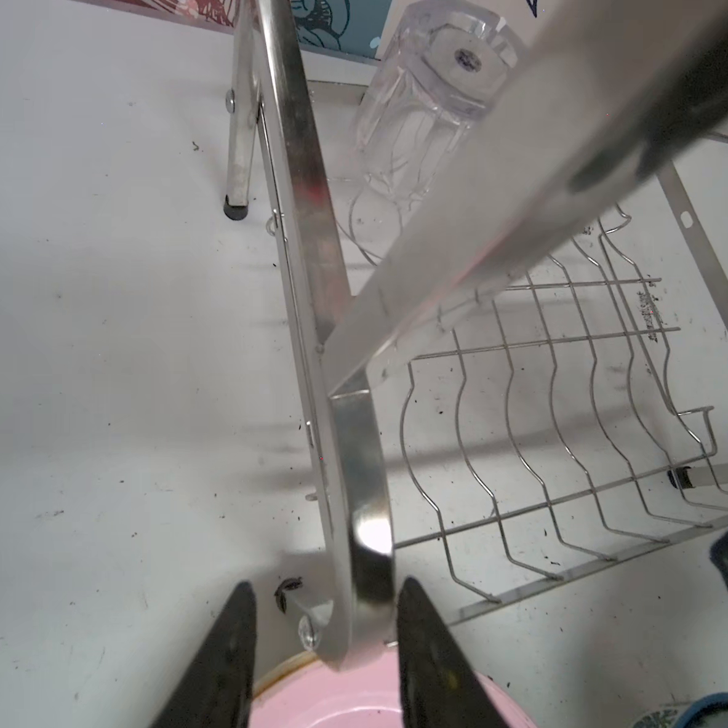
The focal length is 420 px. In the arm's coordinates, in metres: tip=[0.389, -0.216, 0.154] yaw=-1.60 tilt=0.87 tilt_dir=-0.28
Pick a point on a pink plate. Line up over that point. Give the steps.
Pink plate: at (317, 703)
Where the gripper would land: (246, 562)
Offset right in the image ~ 0.028 m
Offset up in the image ~ -0.050 m
Image right, in the arm's axes = (cos(yaw), sin(yaw)) = (cos(-1.60), sin(-1.60)) = (-0.029, -1.000)
Image up, in the arm's axes = (-sin(yaw), cos(yaw)) = (1.000, -0.029)
Move = offset right * image right + offset up * image up = 0.028 * (-0.029, -1.000) + (-0.050) * (1.000, -0.029) = (-0.051, -0.027) m
Goal = tip + move = (0.389, -0.216) + (-0.051, -0.027) = (0.338, -0.243) m
Length of the move = sqrt((-0.051)**2 + (-0.027)**2) = 0.058 m
Lined up before the move (within 0.02 m)? 0.058 >= 0.02, so no
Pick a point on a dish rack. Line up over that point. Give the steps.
Dish rack: at (535, 475)
Where the gripper would land: (246, 562)
Offset right in the image ~ 0.187 m
Offset up in the image ~ 0.046 m
Image right, in the arm's axes = (cos(yaw), sin(yaw)) = (cos(-1.60), sin(-1.60)) = (-0.029, -1.000)
Image up, in the arm's axes = (-sin(yaw), cos(yaw)) = (1.000, -0.029)
Move = offset right * image right + offset up * image up = 0.187 * (-0.029, -1.000) + 0.046 * (1.000, -0.029) = (0.041, -0.188) m
Goal = tip + move = (0.389, -0.216) + (0.041, -0.188) = (0.430, -0.404) m
Length of the move = sqrt(0.041**2 + (-0.188)**2) = 0.192 m
Lined up before the move (within 0.02 m)? 0.192 >= 0.02, so no
